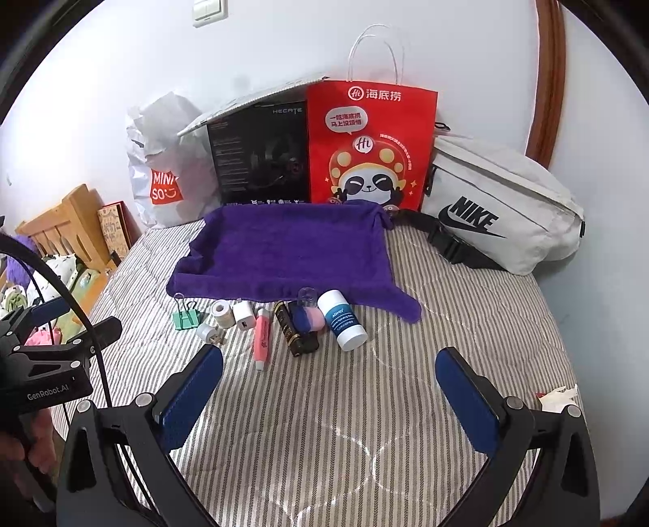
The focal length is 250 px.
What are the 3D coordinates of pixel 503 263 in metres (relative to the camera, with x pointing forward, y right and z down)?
(0.383, 0.326, -0.020)

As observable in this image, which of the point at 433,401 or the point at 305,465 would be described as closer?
the point at 305,465

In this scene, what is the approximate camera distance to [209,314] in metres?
0.34

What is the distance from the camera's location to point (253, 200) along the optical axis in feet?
1.72

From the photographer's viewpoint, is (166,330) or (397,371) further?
(166,330)

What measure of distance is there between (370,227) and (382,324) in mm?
205

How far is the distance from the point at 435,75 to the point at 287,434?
2.147ft

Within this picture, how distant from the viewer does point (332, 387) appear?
0.27 m

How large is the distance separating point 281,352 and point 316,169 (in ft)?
1.11

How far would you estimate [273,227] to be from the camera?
1.560ft

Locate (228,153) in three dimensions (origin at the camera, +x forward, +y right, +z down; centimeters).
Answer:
(44.1, -21.0, -25.0)

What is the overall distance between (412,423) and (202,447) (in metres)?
0.24

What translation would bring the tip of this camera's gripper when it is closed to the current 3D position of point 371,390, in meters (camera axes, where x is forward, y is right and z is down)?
(0.132, 0.046, 0.096)

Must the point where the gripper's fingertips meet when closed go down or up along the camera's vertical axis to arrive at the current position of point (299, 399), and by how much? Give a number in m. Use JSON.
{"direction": "down", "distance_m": 0.104}

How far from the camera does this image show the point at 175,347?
296 mm

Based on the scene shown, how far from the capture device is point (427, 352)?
0.955 ft

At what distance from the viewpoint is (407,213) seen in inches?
18.63

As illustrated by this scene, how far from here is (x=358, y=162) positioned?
1.403 feet

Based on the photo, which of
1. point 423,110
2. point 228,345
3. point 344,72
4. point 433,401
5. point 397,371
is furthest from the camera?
point 344,72

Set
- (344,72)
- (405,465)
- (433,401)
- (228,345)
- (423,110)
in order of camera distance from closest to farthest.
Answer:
(405,465)
(433,401)
(228,345)
(423,110)
(344,72)

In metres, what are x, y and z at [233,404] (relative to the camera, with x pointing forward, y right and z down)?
(0.244, -0.112, 0.150)

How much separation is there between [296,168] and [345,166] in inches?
4.02

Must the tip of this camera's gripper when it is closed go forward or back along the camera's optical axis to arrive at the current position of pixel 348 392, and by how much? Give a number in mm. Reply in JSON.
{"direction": "forward", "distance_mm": 132}

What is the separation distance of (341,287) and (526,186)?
0.35m

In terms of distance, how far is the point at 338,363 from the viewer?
287mm

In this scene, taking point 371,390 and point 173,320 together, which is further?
point 173,320

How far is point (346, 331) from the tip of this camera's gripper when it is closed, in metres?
0.16
